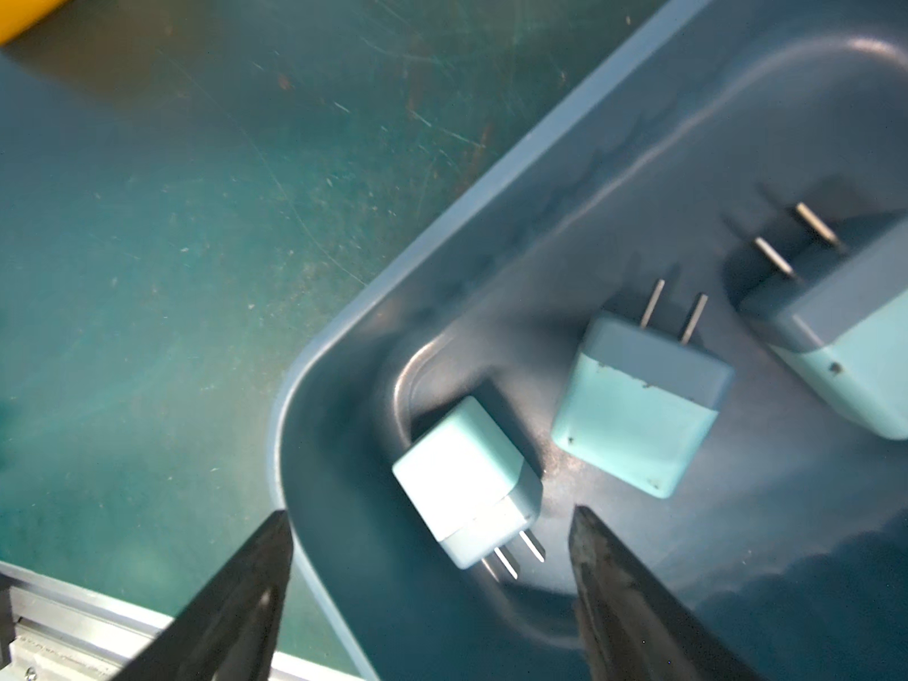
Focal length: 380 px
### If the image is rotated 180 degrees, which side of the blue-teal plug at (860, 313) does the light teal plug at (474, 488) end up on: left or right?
right

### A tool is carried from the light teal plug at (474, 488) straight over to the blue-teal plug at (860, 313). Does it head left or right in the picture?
right

